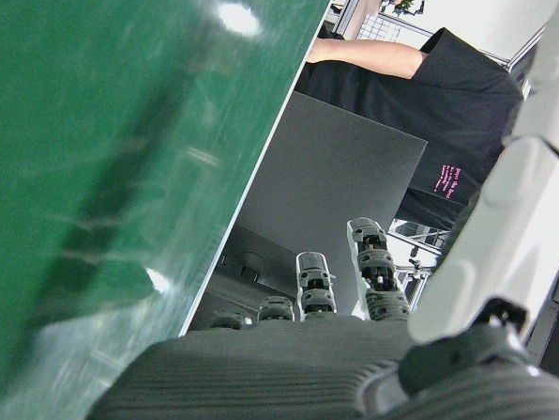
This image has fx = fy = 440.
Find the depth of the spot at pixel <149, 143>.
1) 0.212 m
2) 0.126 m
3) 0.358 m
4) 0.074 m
2)

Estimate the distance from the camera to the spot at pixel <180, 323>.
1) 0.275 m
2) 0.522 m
1)

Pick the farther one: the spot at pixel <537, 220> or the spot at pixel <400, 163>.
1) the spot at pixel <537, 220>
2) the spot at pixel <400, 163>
2)

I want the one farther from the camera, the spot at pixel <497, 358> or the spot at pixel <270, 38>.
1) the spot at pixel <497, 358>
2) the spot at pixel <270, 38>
2)

